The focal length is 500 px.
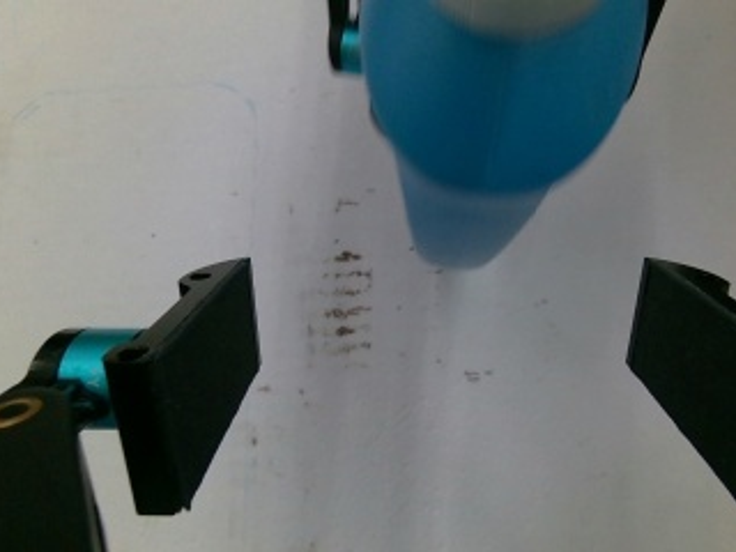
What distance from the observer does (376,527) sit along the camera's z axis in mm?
289

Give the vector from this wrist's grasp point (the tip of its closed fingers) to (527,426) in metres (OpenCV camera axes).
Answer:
(0.075, 0.080, 0.169)

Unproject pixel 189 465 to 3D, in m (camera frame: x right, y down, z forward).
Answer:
(-0.027, 0.029, 0.077)

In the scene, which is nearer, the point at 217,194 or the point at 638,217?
the point at 638,217

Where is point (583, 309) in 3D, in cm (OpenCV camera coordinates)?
(12.6, 2.0, 28.4)

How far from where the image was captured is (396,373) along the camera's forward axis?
0.297 metres

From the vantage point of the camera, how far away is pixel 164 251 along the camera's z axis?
330mm

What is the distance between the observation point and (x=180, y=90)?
1.124ft

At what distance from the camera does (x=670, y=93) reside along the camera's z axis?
0.952 feet

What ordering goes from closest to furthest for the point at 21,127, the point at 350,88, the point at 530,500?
the point at 530,500, the point at 350,88, the point at 21,127

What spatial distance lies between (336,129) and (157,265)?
0.145 m

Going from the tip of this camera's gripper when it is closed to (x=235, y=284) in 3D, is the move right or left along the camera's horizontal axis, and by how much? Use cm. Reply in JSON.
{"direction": "left", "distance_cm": 4.3}

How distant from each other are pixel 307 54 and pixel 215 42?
6.6cm

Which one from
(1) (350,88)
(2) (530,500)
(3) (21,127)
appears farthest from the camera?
(3) (21,127)

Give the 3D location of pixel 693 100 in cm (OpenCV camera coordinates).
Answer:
(19.7, -10.6, 28.7)

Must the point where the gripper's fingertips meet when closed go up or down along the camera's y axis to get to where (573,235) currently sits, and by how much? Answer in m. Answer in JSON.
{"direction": "up", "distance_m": 0.030}

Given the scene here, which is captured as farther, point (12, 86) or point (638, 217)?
point (12, 86)

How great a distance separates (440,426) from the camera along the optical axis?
289mm

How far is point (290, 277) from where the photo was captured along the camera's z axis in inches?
12.38

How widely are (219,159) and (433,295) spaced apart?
0.165 m

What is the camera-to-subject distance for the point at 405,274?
11.93 inches

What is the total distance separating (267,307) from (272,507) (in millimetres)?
119

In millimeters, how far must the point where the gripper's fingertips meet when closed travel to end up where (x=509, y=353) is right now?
192

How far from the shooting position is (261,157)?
12.88 inches

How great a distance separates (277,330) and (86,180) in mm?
169

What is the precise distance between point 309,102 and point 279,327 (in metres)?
0.147

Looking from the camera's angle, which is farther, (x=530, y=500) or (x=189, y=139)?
(x=189, y=139)
